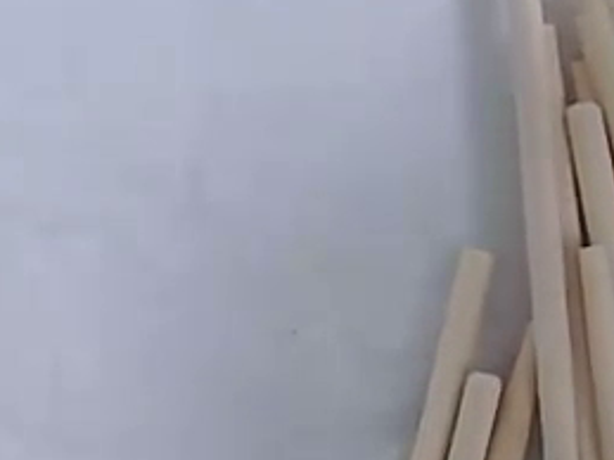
What's the z-distance of the chopsticks at 600,359 from the camera?

0.176 m

Please report the distance between the lens and point 508,20.

0.188 m

please estimate depth for point 577,155

0.182 m

Find the distance between point 3,96 and the camera.

0.182 m

Find the depth of point 349,81.

0.186 m

